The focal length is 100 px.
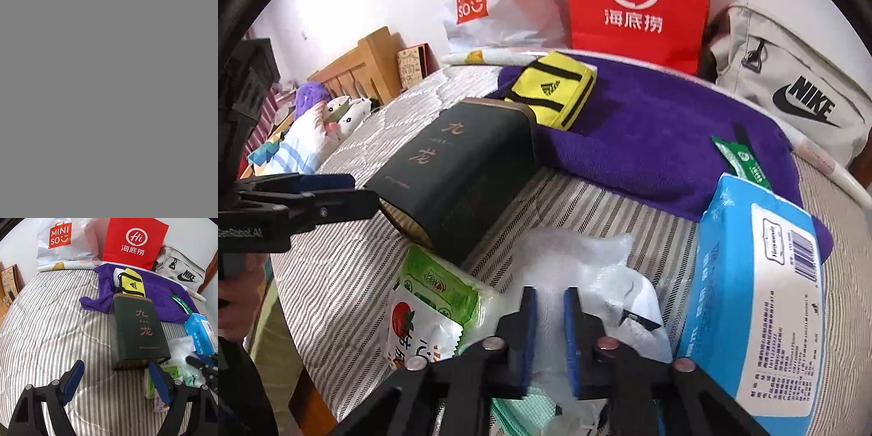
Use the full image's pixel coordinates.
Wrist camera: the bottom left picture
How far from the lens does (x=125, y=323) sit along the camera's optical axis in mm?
139

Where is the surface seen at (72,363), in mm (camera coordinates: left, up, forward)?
(61, -59, 155)

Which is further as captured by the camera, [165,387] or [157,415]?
[157,415]

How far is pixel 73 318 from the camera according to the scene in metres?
0.209

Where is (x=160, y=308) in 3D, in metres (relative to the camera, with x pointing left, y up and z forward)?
(-0.115, 0.044, 0.213)

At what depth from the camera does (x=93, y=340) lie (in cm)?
18.6

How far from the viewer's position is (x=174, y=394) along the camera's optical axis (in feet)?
0.174

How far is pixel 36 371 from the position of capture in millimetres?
135

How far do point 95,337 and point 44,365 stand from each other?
0.108 metres

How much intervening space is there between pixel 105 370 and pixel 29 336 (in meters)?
0.171

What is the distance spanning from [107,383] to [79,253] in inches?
15.63

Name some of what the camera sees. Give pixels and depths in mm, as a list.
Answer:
- striped bed [39,325]: 185 mm
- dark green box [137,332]: 133 mm

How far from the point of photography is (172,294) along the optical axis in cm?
34.4

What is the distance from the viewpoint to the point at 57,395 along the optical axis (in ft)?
0.187

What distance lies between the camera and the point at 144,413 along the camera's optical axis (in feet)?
0.394

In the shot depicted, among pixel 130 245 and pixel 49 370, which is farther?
pixel 130 245

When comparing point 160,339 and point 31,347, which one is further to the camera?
point 31,347

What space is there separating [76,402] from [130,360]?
10.9 cm
